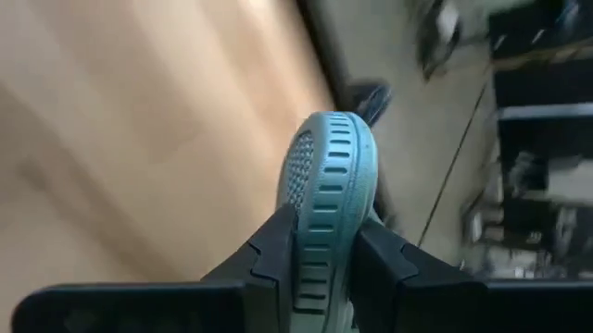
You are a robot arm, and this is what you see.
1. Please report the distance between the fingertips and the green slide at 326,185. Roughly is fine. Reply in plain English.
3 centimeters.
